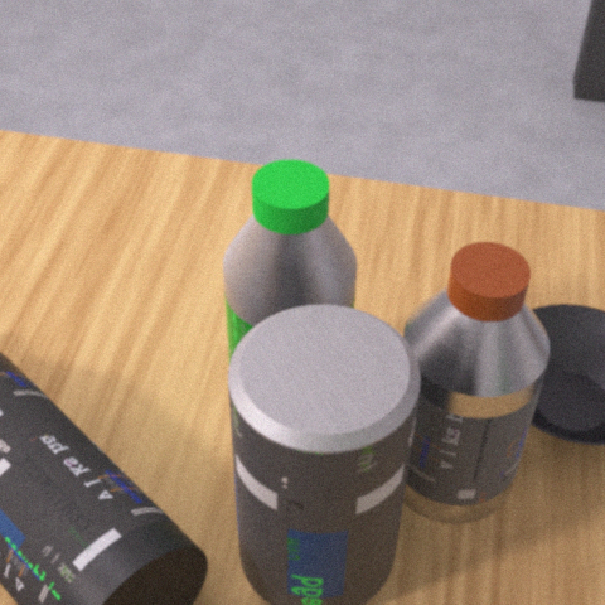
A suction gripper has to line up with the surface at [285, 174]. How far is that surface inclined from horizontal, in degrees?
0°
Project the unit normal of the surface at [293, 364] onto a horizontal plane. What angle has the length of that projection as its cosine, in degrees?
90°
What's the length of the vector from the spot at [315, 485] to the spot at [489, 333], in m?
0.088m
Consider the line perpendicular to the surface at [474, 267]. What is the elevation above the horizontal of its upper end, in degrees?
90°
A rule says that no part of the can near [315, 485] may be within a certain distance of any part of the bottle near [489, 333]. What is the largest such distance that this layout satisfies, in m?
0.012m
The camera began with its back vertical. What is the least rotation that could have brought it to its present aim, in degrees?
46°
